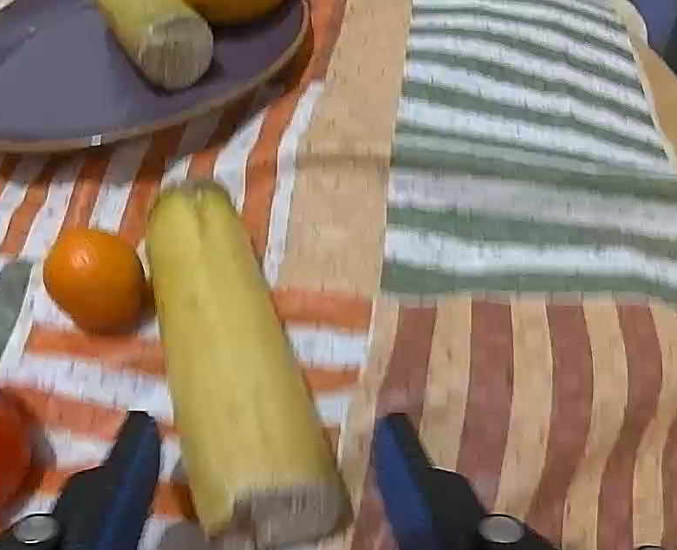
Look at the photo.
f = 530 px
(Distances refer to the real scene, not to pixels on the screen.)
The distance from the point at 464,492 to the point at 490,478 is 1.6in.
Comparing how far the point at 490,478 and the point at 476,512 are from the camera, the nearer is the point at 476,512.
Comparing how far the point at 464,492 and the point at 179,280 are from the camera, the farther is the point at 179,280.
